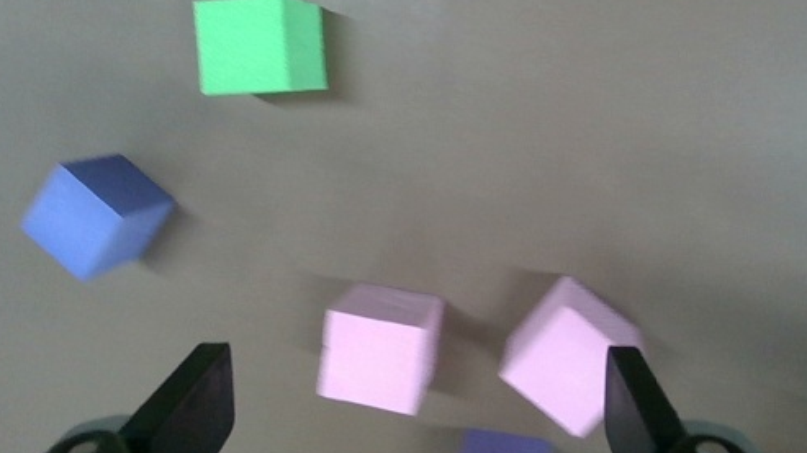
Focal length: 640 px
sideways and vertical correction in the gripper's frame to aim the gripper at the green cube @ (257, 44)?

Left: 11.6 centimeters, up: 10.3 centimeters

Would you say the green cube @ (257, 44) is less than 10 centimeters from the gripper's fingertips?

No

